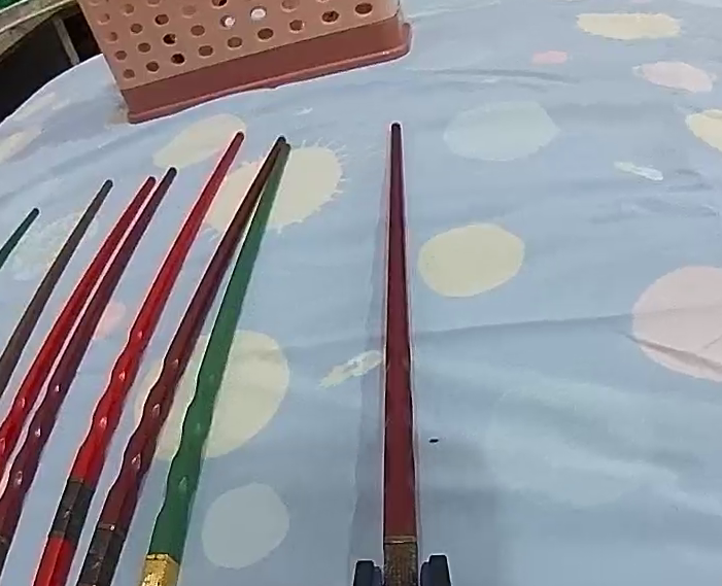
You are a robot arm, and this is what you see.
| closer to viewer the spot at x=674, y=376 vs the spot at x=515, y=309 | The spot at x=674, y=376. |
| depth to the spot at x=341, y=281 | 21.7 cm. |
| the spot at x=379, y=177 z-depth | 25.9 cm. |
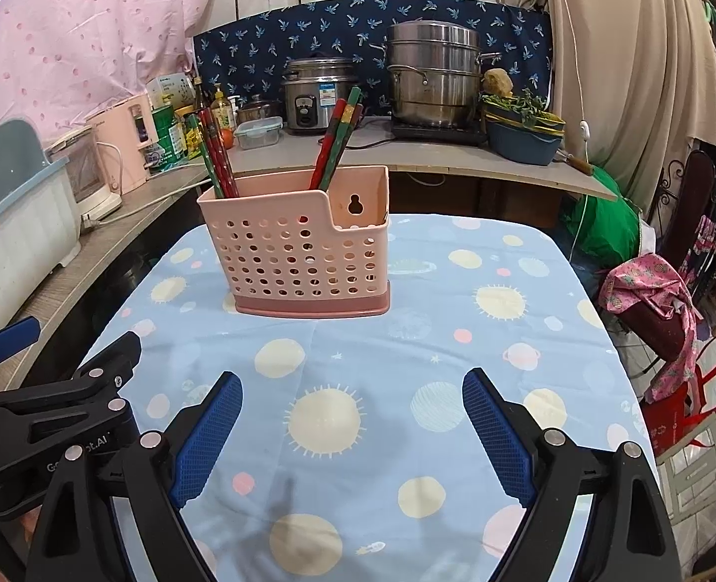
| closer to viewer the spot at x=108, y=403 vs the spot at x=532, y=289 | The spot at x=108, y=403. |
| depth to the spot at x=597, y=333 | 29.2 cm. |
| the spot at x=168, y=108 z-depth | 66.9 cm. |
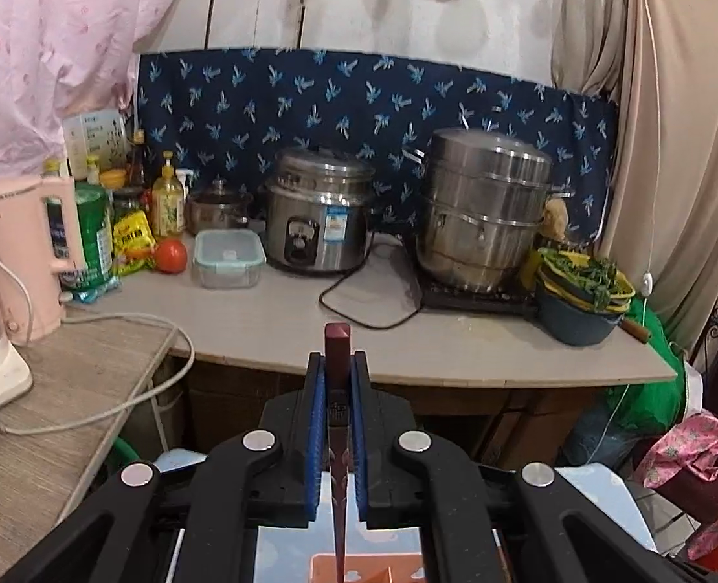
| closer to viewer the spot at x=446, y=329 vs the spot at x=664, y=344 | The spot at x=446, y=329. |
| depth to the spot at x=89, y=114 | 77.2 cm. |
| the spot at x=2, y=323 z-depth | 40.6 cm. |
